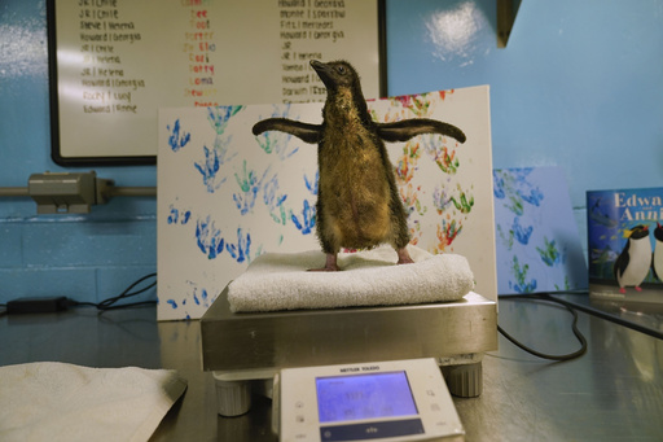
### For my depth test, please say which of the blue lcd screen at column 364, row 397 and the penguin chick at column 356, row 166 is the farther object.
The penguin chick.

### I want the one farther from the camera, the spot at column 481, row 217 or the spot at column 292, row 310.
The spot at column 481, row 217.

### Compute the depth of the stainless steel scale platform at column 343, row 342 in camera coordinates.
54 cm.

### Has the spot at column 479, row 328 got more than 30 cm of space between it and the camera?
Yes.

